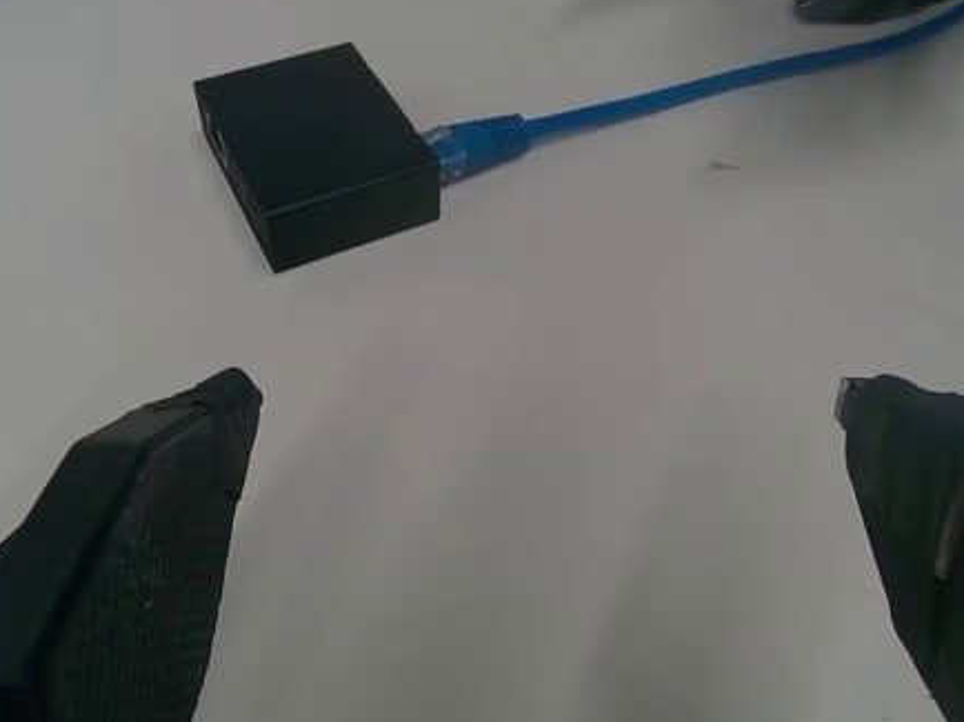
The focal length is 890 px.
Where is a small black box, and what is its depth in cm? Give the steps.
Position in the image: (323, 158)
Edge pixels: (229, 180), (407, 122)
Span in pixels = sqrt((407 - 229)^2 + (180 - 122)^2) = 187 px
Real span ≈ 4.5 cm
Distance = focal length * real span / span in pixels = 890 * 4.5 / 187 = 21.4 cm
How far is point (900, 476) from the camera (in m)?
0.087
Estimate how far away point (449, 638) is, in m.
0.154
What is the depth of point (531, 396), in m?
0.188
